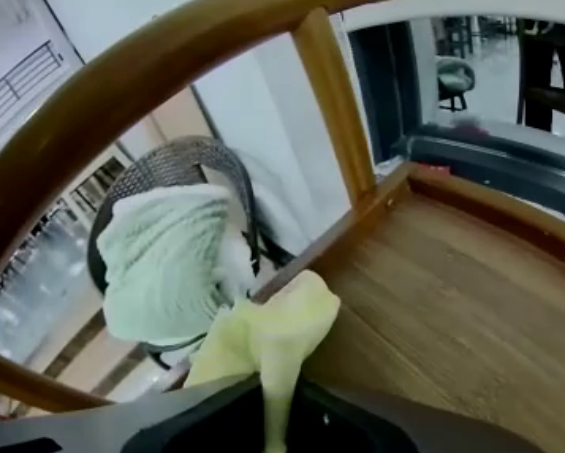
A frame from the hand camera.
(1) Work out how far the point at (437, 87) is from the camera's viewpoint. [millimeters] Number only.
Solution: 763
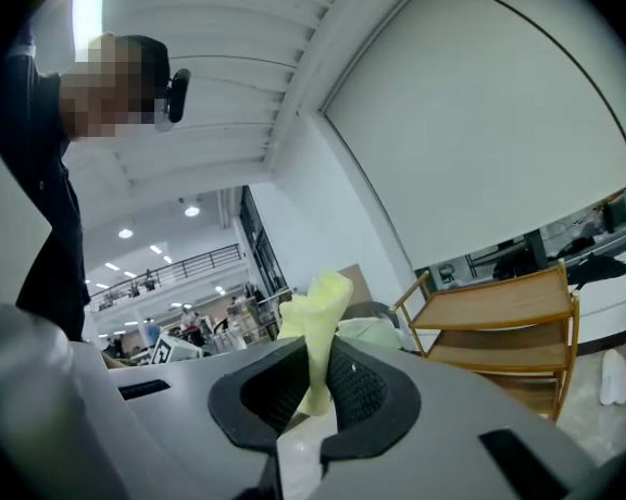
(2) Work out how far the point at (421, 300) is from the camera's viewpoint. [millimeters] Number only.
Solution: 1173
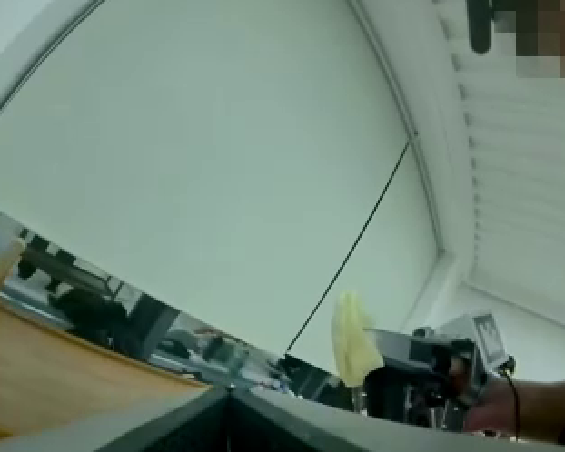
(3) Work out how far the point at (28, 191) is from the camera's viewpoint. [millimeters] Number only.
Solution: 581
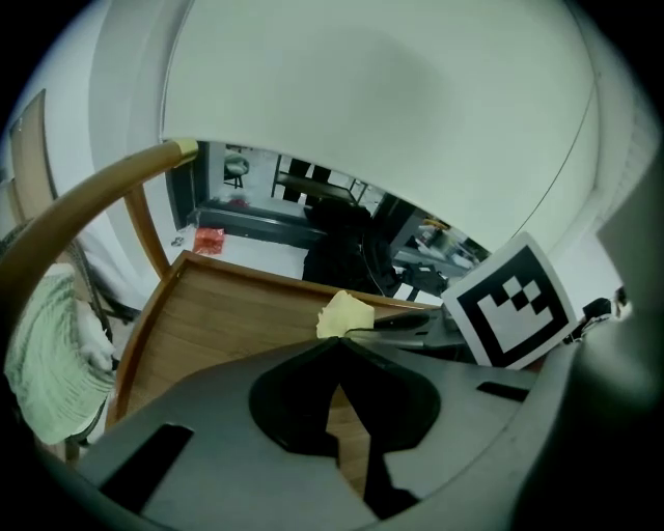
(4) Work out how far the point at (197, 239) is from the camera's viewpoint. [millimeters] Number only.
Solution: 479
